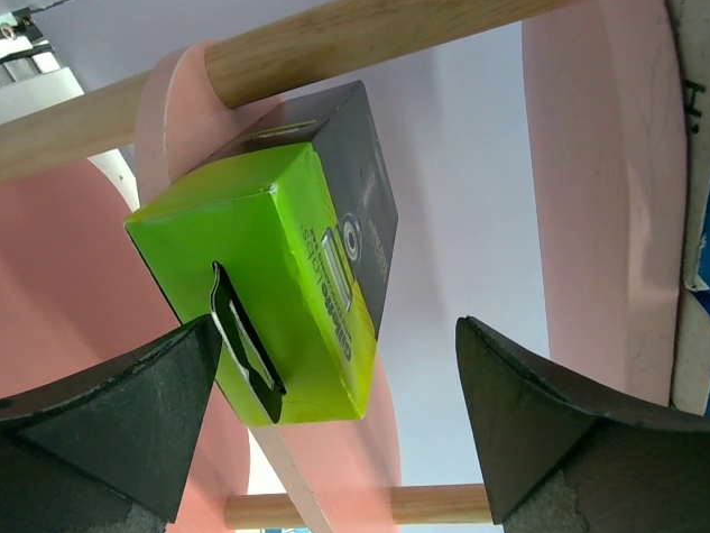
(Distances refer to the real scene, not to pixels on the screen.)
The vector from pixel 329,276 to pixel 22,337 has a length of 0.23 m.
Out of pixel 322,339 and pixel 22,337, closest to the camera is pixel 322,339.
Measured point to point, pixel 28,223 and pixel 399,421 are 0.48 m apart.
The camera is separated from pixel 533,109 by 0.26 m.
The camera is separated from pixel 329,276 by 0.16 m.
The vector from pixel 533,109 to pixel 322,339 has a length of 0.20 m.
Of pixel 487,419 and pixel 28,223, the lower depth value goes to pixel 487,419.
